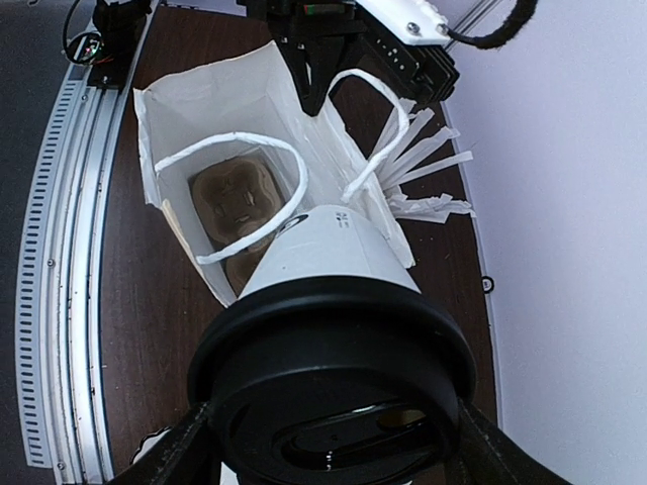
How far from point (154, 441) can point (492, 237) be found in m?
0.726

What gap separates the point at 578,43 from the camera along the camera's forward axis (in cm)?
47.5

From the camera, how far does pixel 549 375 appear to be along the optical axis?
1.776 feet

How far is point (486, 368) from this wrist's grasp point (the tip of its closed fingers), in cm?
65.7

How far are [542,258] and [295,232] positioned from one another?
0.625 metres

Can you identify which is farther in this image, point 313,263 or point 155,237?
point 155,237

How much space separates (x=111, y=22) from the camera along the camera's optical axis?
37.8cm

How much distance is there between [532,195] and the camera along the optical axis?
0.609m

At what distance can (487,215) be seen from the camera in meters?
0.715

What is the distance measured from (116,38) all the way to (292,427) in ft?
2.057

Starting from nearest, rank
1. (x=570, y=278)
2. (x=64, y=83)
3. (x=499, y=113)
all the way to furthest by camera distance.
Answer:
(x=64, y=83) < (x=570, y=278) < (x=499, y=113)

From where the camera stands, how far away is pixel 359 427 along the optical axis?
0.269 feet

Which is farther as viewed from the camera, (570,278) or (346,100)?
(346,100)

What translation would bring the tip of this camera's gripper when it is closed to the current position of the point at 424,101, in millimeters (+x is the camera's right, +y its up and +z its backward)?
(47, 126, -70)

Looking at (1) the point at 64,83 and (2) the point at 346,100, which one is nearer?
(1) the point at 64,83

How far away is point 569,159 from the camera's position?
52.9cm

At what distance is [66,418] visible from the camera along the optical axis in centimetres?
30.9

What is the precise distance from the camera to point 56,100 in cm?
40.6

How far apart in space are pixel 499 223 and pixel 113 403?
771mm

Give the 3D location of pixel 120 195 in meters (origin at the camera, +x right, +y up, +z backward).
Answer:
(-0.297, 0.064, -0.427)

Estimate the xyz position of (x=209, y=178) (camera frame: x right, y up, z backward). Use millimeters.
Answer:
(-161, 84, -441)

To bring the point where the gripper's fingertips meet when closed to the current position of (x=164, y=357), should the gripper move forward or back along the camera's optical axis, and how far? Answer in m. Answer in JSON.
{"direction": "forward", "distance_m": 0.304}

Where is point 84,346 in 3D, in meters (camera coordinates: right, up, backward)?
(-0.315, -0.137, -0.351)

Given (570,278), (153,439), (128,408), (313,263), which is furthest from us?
(570,278)

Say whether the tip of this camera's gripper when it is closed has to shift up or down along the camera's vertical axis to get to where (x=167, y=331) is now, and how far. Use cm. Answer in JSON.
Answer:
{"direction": "down", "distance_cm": 6.6}

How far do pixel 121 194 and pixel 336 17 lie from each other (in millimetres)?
397

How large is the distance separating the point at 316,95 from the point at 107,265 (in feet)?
1.174
